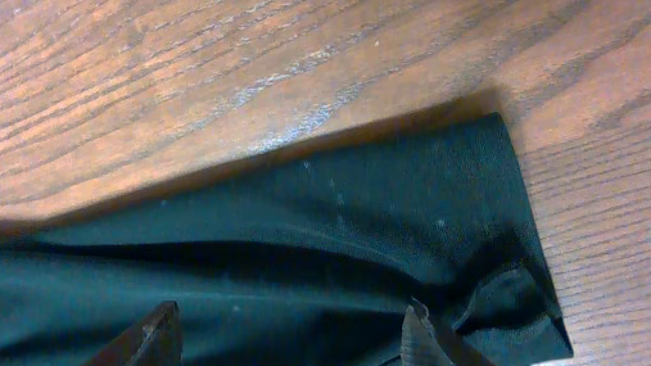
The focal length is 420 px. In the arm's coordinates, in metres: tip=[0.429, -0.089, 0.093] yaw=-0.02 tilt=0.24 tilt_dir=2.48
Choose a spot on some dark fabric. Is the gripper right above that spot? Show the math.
Dark fabric: at (292, 253)
Going straight down, the gripper lands at: (335, 200)
Error right in the image ~ -0.020 m
Error up in the image ~ -0.029 m
Image right, in the arm's axes = (cos(yaw), sin(yaw)) = (cos(-0.02), sin(-0.02)) = (1.000, -0.020)
Image up, in the arm's axes = (-sin(yaw), cos(yaw)) = (0.020, 1.000)
Move = error right * image right + error up * image up = -0.020 * (1.000, -0.020) + (-0.029) * (0.020, 1.000) = (-0.021, -0.029) m
Goal = tip + move = (0.429, -0.089) + (-0.021, -0.029) = (0.408, -0.118) m
Length of the move = sqrt((-0.021)**2 + (-0.029)**2) = 0.036 m
Lined up (within 0.02 m)? 0.036 >= 0.02, so no
